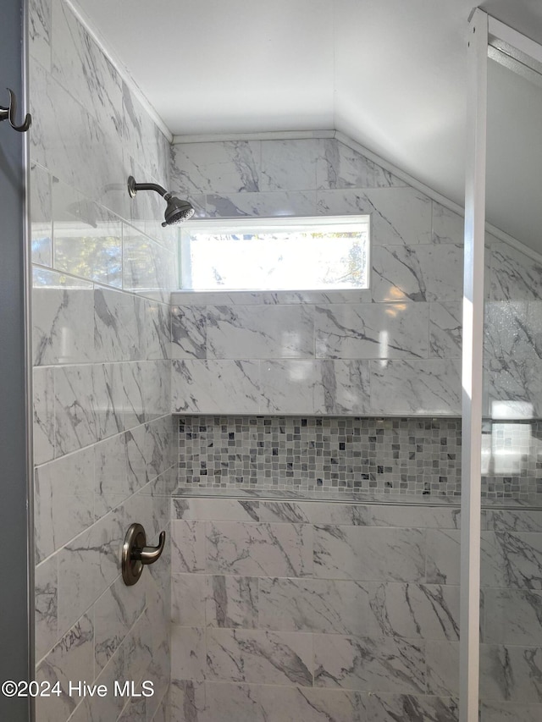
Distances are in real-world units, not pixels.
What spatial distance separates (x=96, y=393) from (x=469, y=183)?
1048 mm

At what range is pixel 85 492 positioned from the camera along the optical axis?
136 cm

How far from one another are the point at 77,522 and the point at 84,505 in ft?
0.16

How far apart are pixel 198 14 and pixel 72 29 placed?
1.03ft

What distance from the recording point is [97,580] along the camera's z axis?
4.72 ft

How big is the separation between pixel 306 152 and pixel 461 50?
38.6 inches

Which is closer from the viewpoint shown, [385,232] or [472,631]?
[472,631]

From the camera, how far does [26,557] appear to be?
3.58ft

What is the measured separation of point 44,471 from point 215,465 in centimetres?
119

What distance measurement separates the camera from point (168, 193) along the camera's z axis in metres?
1.63

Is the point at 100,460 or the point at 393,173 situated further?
the point at 393,173

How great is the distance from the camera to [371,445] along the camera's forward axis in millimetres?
2232

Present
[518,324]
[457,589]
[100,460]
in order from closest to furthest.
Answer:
[518,324] → [100,460] → [457,589]

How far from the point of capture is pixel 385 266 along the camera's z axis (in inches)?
84.7

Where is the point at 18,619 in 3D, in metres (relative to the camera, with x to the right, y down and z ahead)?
(-0.51, 0.52, 1.08)

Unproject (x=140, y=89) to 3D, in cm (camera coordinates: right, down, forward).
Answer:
(-44, -91, 179)

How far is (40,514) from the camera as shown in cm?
114

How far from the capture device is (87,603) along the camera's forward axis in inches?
54.2

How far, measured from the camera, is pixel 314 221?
2.23 metres

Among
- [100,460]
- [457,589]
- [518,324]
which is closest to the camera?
[518,324]

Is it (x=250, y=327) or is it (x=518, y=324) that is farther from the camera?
(x=250, y=327)

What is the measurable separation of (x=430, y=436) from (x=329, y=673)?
102 centimetres

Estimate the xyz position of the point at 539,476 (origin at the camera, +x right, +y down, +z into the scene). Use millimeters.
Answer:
(527, 226, 1058)
